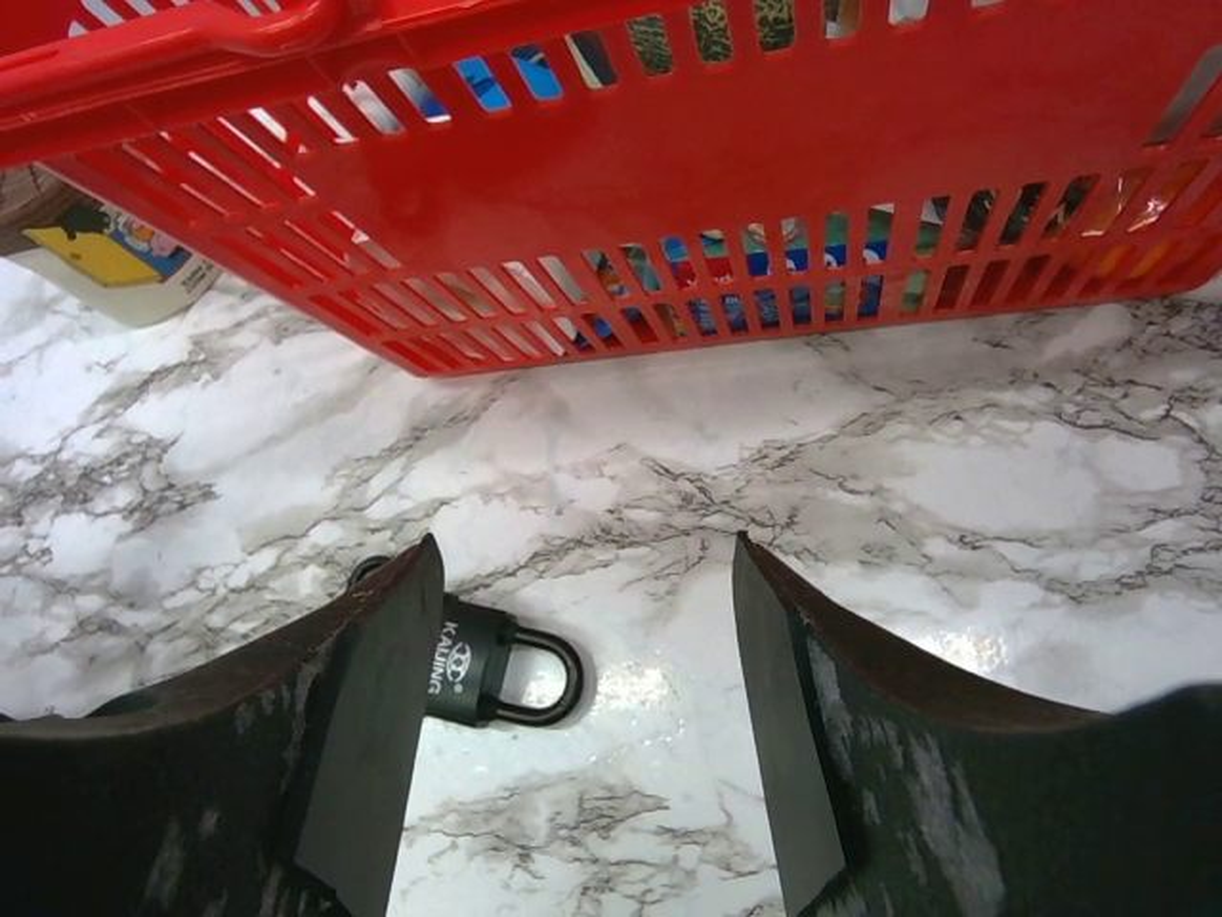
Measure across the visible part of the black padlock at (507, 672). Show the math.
True span ≈ 4.3 cm
Edges: (498, 720), (518, 622)
Span in the image = √((518 − 498)² + (720 − 622)²) = 100 px
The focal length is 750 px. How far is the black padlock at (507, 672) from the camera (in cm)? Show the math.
Distance from the camera = focal length × true span ÷ span in the image = 750 × 4.3 ÷ 100 = 32.2 cm
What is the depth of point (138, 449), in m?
0.466
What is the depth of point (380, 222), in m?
0.263
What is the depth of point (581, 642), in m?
0.346
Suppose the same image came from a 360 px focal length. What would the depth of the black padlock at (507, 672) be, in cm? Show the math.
Distance from the camera = focal length × true span ÷ span in the image = 360 × 4.3 ÷ 100 = 15.5 cm
